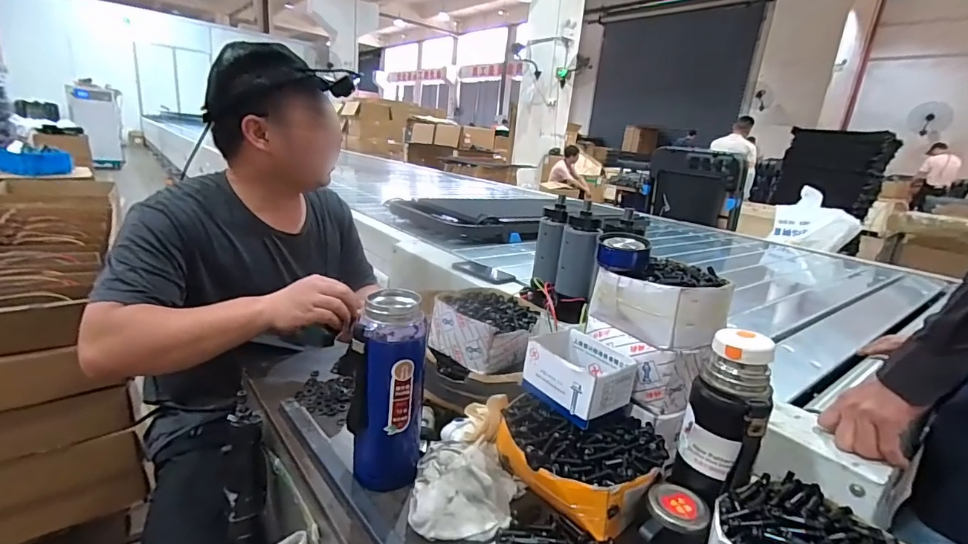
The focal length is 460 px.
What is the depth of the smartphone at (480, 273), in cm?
120.3
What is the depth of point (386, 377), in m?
0.497
